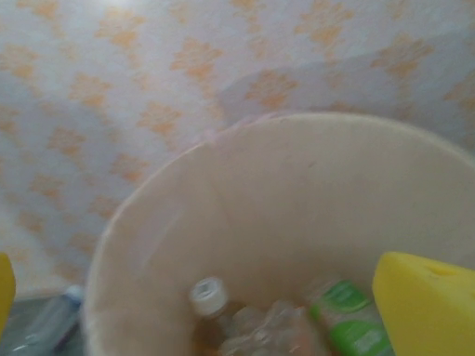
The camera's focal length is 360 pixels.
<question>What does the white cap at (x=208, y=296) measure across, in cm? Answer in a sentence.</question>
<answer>The white cap at (x=208, y=296) has a width of 3.5 cm.</answer>
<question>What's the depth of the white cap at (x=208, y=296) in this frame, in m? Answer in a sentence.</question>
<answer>From where the picture was taken, the white cap at (x=208, y=296) is about 0.341 m away.</answer>
